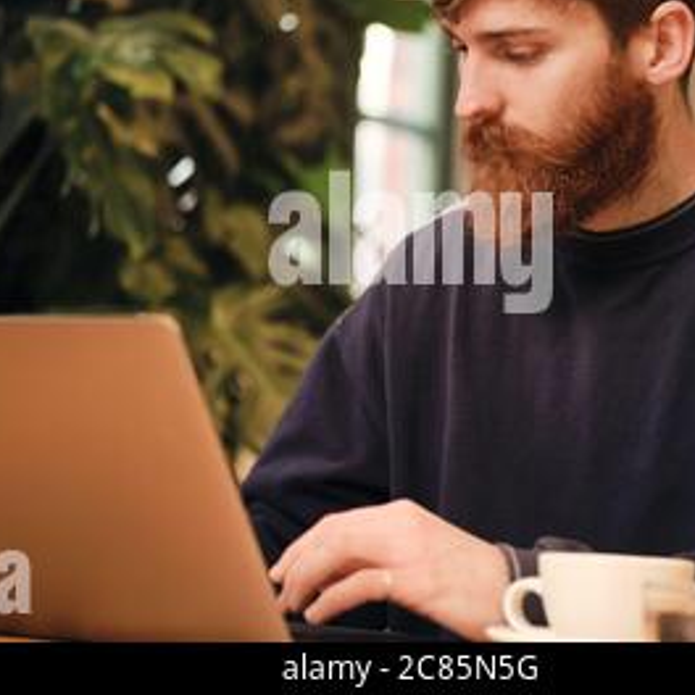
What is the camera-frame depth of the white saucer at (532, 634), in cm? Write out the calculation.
Edges: (488, 638), (584, 638)
Real size across the view ≈ 5.4 cm
Apparent size = 584 − 488 = 96 px
Focal length ≈ 3530 px
Distance = focal length × real size ÷ apparent size = 3530 × 5.4 ÷ 96 = 198.6 cm
